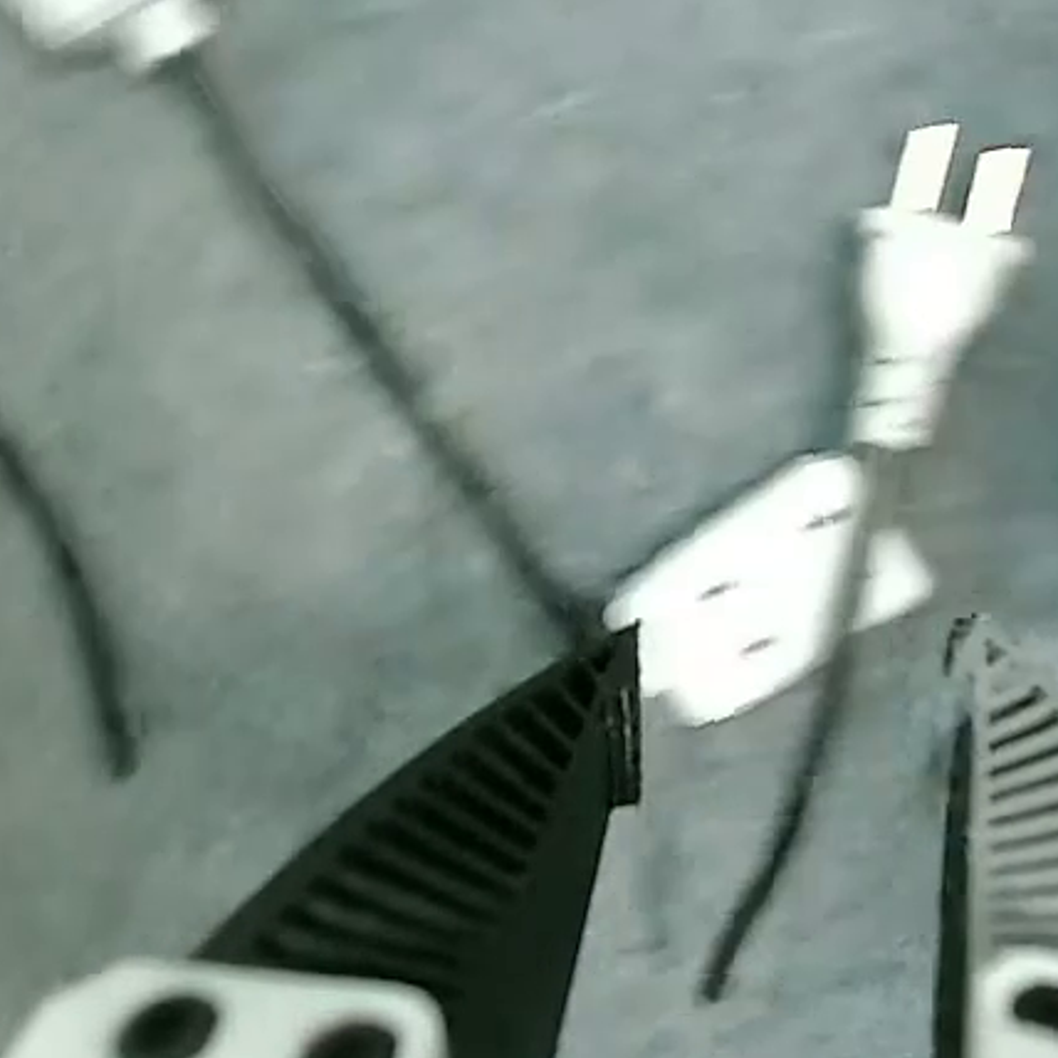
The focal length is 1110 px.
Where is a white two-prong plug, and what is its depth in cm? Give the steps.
Pixel: (938, 270)
Opposite edges: (936, 423), (951, 125)
Apparent size = √((951 - 936)² + (423 - 125)²) = 298 px
Physical size ≈ 5.1 cm
Depth = focal length × physical size / apparent size = 1110 × 5.1 / 298 = 19.0 cm
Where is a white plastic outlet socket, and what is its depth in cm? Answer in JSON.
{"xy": [730, 609], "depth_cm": 19.1}
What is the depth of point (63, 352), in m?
0.212
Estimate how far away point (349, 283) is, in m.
0.202
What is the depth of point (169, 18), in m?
0.184
